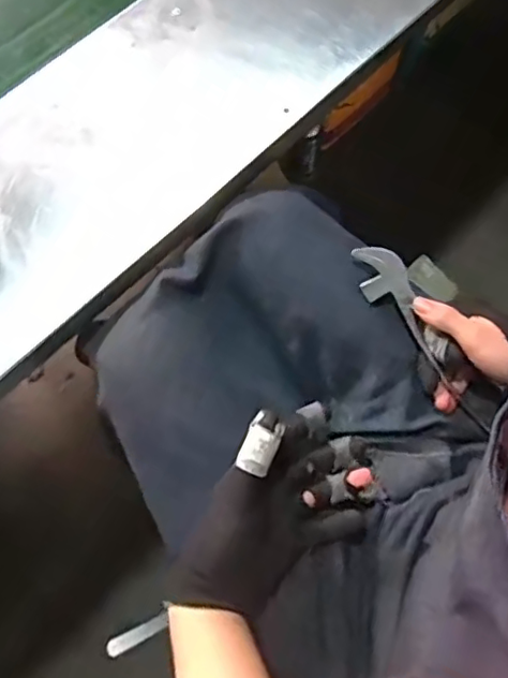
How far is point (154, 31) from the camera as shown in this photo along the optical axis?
0.592 m

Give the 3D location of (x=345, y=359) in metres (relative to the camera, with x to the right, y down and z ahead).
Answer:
(0.082, 0.013, 0.562)

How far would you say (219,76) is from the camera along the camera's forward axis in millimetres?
584

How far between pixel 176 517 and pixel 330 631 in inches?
5.80

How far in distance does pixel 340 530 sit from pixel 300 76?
411mm

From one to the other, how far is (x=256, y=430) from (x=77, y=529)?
0.940 metres

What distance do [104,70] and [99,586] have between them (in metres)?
1.031

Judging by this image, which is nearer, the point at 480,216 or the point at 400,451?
the point at 400,451

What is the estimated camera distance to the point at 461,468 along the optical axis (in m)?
0.548

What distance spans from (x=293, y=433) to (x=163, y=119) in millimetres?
318

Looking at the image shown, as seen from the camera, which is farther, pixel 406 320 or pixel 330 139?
pixel 330 139

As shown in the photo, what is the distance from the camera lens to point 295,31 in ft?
1.931

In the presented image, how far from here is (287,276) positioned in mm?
537

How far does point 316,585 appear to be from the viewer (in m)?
0.545

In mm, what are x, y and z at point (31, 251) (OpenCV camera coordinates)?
(-204, -85, 579)

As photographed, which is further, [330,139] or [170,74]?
[330,139]

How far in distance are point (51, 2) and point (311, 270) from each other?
15.86 inches

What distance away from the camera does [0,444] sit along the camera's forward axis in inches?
50.95

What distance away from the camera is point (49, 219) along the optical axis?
58.1 centimetres

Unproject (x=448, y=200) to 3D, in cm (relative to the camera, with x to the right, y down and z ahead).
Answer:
(44.5, -32.0, 135.3)

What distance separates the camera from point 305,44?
1.917 feet
